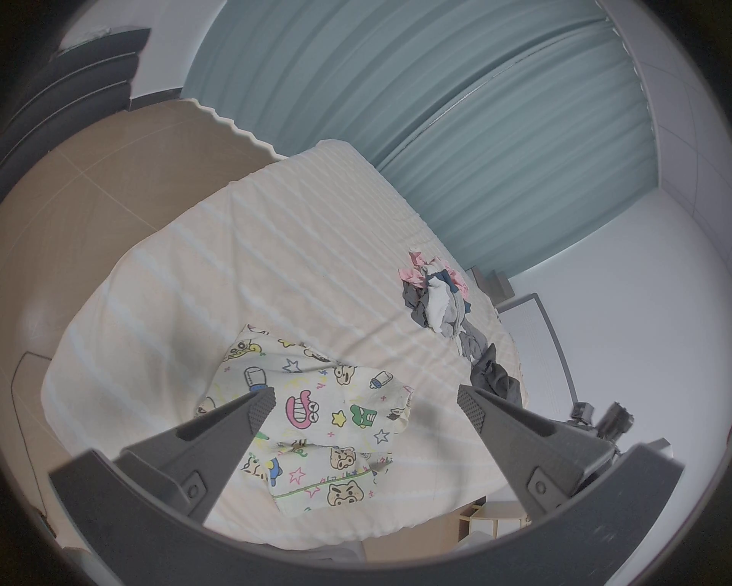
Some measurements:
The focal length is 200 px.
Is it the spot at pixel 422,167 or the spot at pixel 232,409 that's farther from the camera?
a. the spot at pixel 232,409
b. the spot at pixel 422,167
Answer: b
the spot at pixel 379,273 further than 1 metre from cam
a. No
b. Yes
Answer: a
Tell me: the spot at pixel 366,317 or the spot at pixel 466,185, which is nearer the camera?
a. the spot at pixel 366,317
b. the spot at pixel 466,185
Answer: a
